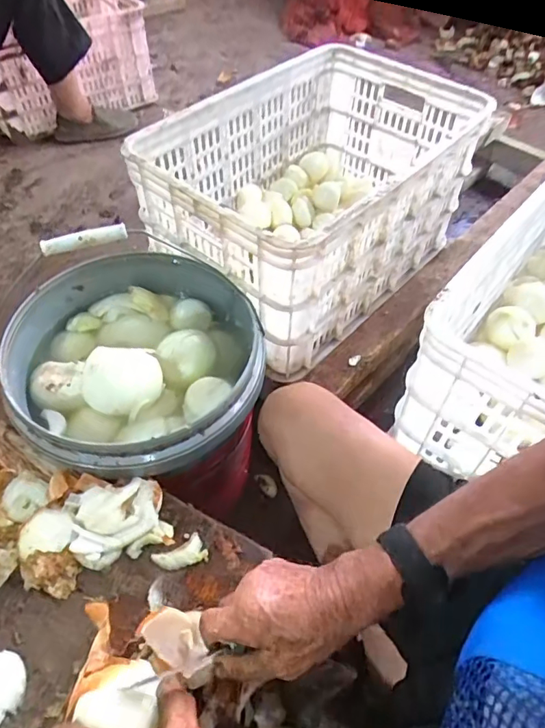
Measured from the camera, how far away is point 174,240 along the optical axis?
755 millimetres

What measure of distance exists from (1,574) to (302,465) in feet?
1.189

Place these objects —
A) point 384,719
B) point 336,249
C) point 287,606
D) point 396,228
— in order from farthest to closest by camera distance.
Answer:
point 396,228
point 336,249
point 384,719
point 287,606

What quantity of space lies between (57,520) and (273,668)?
0.833 ft

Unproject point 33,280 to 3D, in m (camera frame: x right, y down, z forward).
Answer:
(-0.513, -0.178, 1.069)

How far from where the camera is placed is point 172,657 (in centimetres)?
42.6

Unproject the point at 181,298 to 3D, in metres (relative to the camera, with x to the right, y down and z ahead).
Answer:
(-0.130, -0.093, 0.710)

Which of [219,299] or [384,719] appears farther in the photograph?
[219,299]

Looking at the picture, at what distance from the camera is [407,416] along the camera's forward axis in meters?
0.627

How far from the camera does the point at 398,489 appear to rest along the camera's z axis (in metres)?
0.517

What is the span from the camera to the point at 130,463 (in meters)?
0.522

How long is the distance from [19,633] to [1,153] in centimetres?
133.3

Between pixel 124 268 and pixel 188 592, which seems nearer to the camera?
pixel 188 592

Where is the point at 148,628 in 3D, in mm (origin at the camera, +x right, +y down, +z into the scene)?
(-103, 221, 418)

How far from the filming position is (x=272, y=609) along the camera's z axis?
0.382 m

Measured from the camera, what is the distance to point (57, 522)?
49.4 centimetres

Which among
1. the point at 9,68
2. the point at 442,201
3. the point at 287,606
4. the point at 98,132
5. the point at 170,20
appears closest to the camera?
the point at 287,606

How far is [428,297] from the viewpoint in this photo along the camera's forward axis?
3.052 feet

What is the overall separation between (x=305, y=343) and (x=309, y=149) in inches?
18.20

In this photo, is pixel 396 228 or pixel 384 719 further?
pixel 396 228

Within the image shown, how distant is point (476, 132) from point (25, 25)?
1036 mm

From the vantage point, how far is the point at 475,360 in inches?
19.31

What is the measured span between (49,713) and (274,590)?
0.227 meters
